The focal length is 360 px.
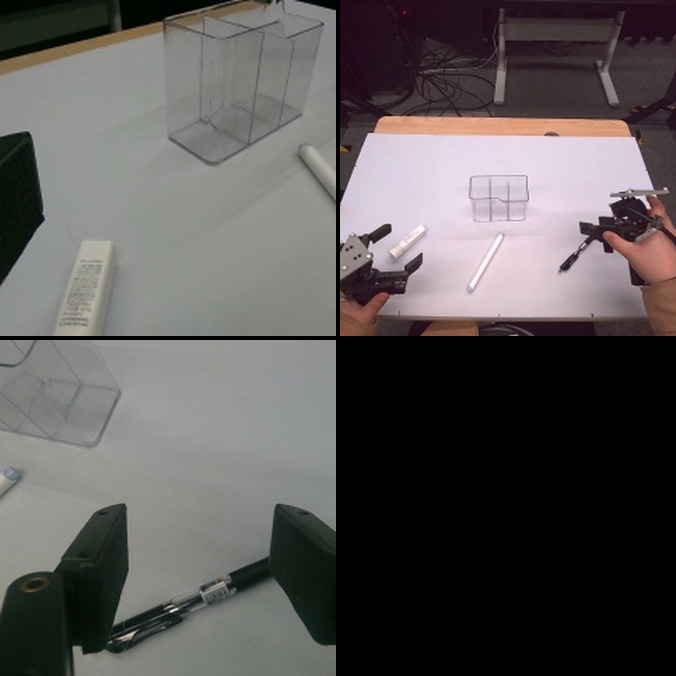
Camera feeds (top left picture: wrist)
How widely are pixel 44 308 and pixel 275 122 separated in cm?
23.2

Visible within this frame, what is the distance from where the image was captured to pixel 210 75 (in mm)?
247

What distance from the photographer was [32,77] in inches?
16.97

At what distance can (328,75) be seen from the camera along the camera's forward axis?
1.358 ft

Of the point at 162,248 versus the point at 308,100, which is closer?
the point at 162,248

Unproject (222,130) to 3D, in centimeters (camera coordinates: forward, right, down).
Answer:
(27.1, 4.1, -2.8)

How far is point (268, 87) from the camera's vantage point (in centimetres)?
28.0

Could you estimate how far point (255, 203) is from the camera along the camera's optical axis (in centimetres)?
25.3

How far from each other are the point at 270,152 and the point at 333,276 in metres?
0.12

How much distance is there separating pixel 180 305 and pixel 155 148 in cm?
14.8

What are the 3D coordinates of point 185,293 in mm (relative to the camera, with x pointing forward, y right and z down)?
(199, 10, 69)

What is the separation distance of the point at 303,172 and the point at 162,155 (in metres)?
0.11

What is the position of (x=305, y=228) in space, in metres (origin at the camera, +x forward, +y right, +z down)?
(0.233, 0.090, 0.040)

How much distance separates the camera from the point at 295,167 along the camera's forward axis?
28.3cm

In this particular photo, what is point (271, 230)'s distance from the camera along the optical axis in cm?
23.3

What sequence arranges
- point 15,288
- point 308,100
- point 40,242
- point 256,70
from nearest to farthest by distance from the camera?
1. point 15,288
2. point 40,242
3. point 256,70
4. point 308,100

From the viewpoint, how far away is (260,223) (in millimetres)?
238

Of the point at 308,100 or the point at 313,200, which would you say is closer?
the point at 313,200

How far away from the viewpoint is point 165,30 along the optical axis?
25.8 centimetres

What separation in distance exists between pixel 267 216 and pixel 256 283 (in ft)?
0.18

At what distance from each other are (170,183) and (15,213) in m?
0.20

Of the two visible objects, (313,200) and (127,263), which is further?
(313,200)

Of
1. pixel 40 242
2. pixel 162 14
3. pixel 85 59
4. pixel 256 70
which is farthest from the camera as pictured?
pixel 162 14
